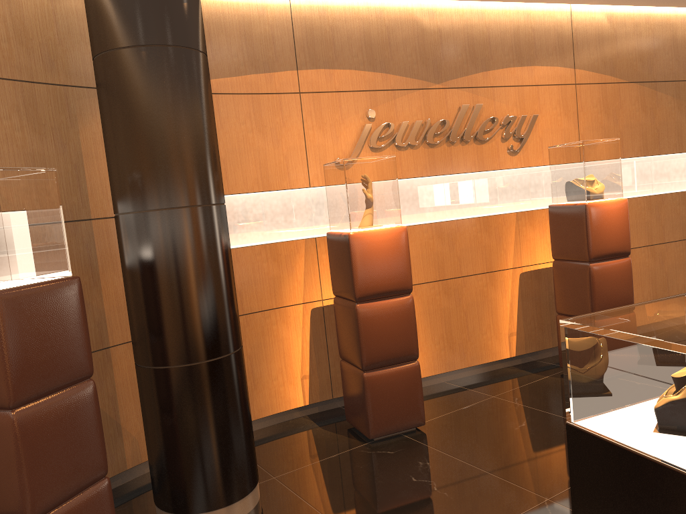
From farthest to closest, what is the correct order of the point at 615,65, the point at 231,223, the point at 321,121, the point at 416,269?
the point at 615,65 → the point at 416,269 → the point at 321,121 → the point at 231,223

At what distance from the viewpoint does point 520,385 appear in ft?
16.7

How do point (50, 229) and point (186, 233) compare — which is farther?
point (186, 233)

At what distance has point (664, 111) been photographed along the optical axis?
6.13m

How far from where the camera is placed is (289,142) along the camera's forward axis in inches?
184

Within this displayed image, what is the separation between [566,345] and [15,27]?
340 centimetres

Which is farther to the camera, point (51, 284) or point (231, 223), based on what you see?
point (231, 223)

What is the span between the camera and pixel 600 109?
229 inches

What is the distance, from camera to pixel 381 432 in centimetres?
418

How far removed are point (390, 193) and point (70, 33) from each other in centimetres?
228

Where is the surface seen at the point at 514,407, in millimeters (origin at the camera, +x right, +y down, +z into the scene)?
(1319, 1164, 4580)

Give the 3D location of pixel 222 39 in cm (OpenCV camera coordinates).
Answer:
(-89, -161, 439)

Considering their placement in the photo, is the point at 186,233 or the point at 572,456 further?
the point at 186,233

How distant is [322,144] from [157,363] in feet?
7.62

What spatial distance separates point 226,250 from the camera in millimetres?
3356

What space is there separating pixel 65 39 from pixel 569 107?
172 inches

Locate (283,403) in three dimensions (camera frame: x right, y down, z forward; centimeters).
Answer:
(-47, 117, 473)

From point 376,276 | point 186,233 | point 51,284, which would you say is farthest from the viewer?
point 376,276

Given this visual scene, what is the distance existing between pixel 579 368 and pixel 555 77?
169 inches

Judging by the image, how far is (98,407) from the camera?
2.81 metres

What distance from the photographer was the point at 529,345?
18.5 feet

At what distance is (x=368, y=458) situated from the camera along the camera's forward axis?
3950 millimetres

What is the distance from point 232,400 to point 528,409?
7.78 ft
